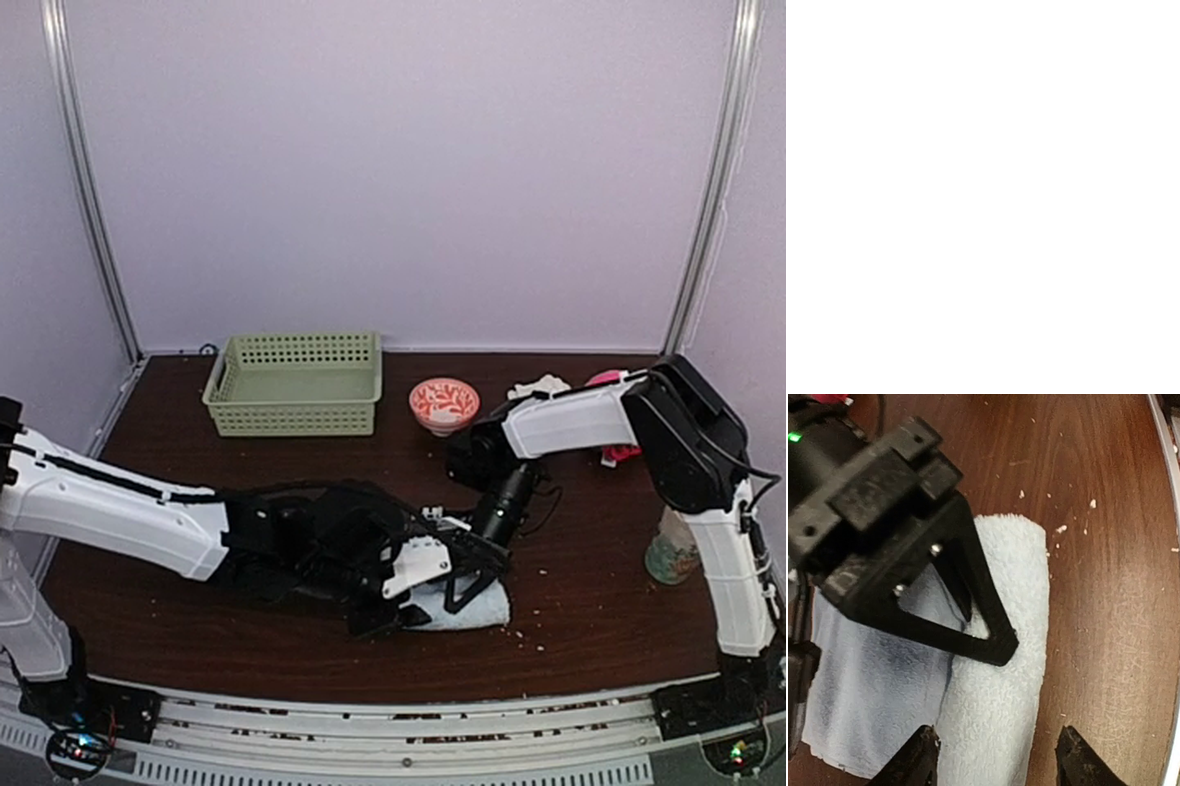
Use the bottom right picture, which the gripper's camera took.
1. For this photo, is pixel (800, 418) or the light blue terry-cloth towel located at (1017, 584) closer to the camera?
Pixel (800, 418)
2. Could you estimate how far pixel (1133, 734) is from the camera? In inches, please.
Approx. 5.3 in
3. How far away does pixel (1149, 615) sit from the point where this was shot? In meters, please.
Approx. 0.153 m
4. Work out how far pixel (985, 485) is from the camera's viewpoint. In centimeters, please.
Approx. 20.4 cm
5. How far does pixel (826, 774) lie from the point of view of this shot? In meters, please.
Approx. 0.161 m
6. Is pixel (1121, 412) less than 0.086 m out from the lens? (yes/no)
No
